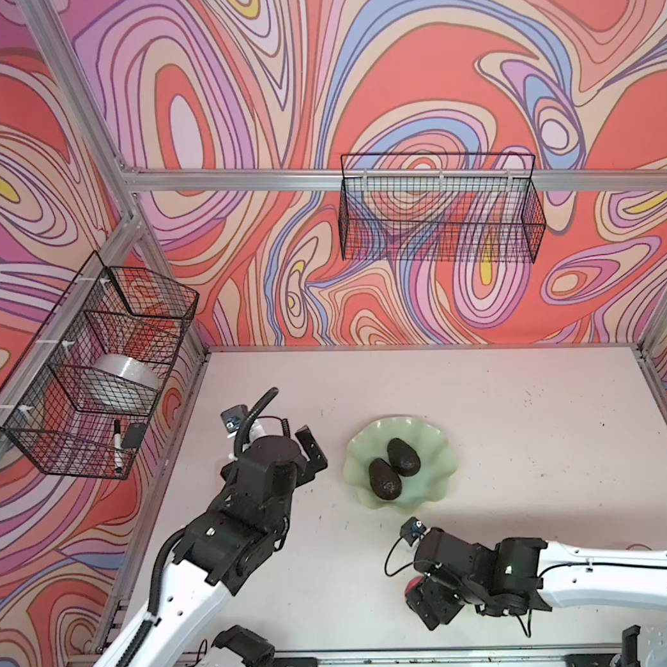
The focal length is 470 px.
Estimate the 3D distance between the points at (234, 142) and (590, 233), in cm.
76.2
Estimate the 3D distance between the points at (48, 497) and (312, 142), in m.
0.767
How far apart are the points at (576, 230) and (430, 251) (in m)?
0.326
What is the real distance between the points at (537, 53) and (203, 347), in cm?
99.3
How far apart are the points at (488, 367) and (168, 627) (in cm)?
93.3
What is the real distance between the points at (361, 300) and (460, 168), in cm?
38.7
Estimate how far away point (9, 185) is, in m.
0.668
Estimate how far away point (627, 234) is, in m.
1.044
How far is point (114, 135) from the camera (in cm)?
85.6
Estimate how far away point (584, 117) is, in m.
0.864
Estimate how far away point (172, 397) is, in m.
1.137
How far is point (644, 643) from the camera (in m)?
0.642
